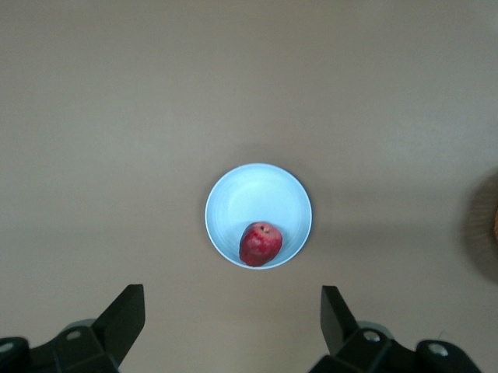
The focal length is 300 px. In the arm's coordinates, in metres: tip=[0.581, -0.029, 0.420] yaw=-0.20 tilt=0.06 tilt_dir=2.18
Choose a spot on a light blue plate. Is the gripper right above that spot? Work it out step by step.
Light blue plate: at (258, 192)
Spot straight below the gripper: (256, 212)
Gap right in the image ≈ 0.004 m
Gap up in the image ≈ 0.039 m
Image right, in the arm's axes = (cos(yaw), sin(yaw)) = (cos(-0.20), sin(-0.20)) = (0.980, -0.199)
Image up, in the arm's axes = (-sin(yaw), cos(yaw)) = (0.199, 0.980)
Move = gap right × image right + gap up × image up = 0.004 × (0.980, -0.199) + 0.039 × (0.199, 0.980) = (0.012, 0.037) m
New position = tip + move = (0.581, -0.029) + (0.012, 0.037) = (0.593, 0.008) m
Length of the move = √(0.012² + 0.037²) = 0.039 m
Lined up (within 0.02 m)? 0.039 ≥ 0.02, so no
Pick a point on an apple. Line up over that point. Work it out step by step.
Apple: at (261, 238)
Spot straight below the gripper: (256, 212)
Gap right in the image ≈ 0.011 m
Gap up in the image ≈ -0.042 m
Image right, in the arm's axes = (cos(yaw), sin(yaw)) = (cos(-0.20), sin(-0.20)) = (0.980, -0.199)
Image up, in the arm's axes = (-sin(yaw), cos(yaw)) = (0.199, 0.980)
Move = gap right × image right + gap up × image up = 0.011 × (0.980, -0.199) + (-0.042) × (0.199, 0.980) = (0.002, -0.043) m
New position = tip + move = (0.581, -0.029) + (0.002, -0.043) = (0.583, -0.072) m
Length of the move = √(0.002² + (-0.043)²) = 0.043 m
Already lined up (within 0.02 m)? 0.043 ≥ 0.02, so no
